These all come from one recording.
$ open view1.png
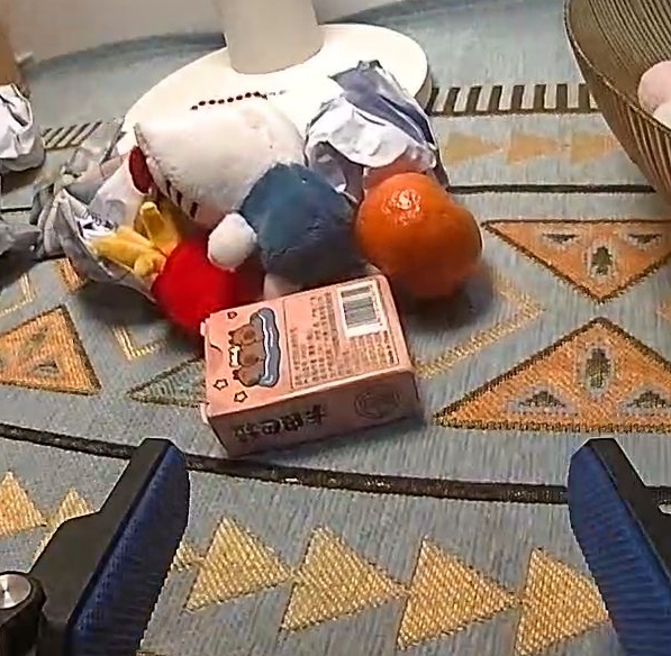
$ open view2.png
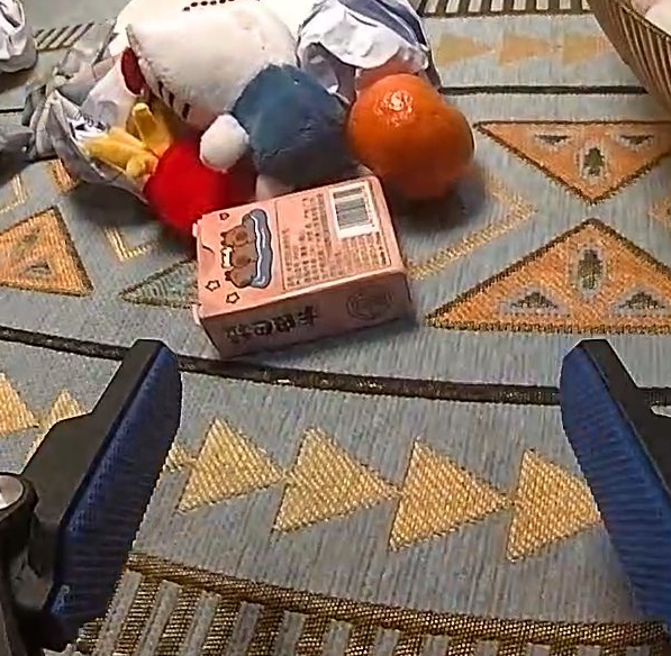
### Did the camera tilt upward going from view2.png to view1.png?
yes

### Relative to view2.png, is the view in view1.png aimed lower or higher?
higher

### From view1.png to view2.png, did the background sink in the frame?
no

